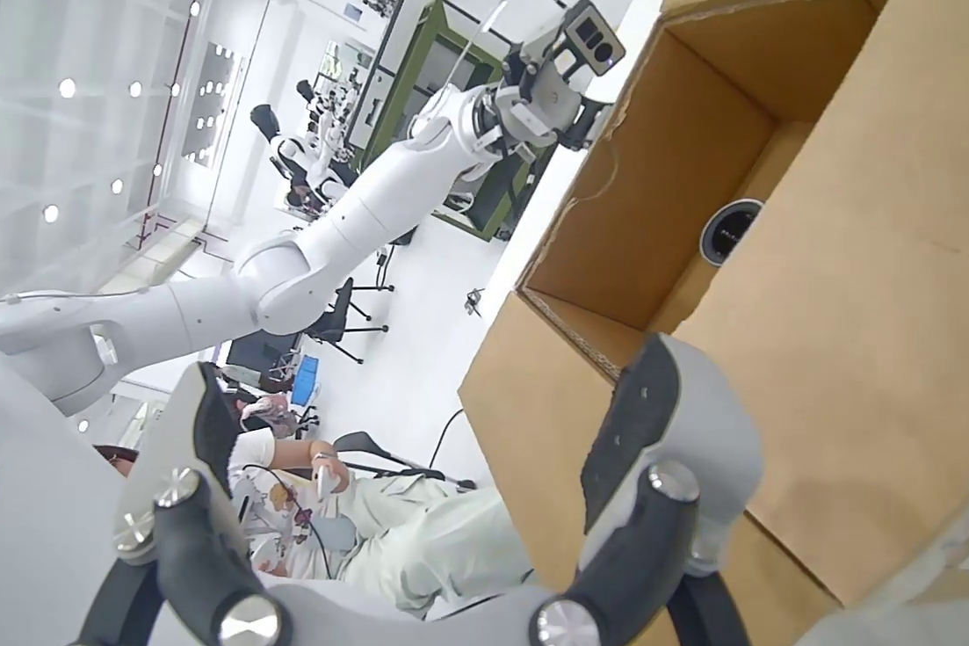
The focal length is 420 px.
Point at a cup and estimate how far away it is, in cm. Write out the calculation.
Location: (729, 228)
Endpoints: (703, 259), (747, 198)
Apparent size = sqrt((747 - 703)^2 + (259 - 198)^2) = 75 px
Real size ≈ 5.1 cm
Depth = focal length * real size / apparent size = 420 * 5.1 / 75 = 28.6 cm
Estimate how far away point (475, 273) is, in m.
2.348
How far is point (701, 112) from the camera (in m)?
0.335
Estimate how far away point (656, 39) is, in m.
0.305
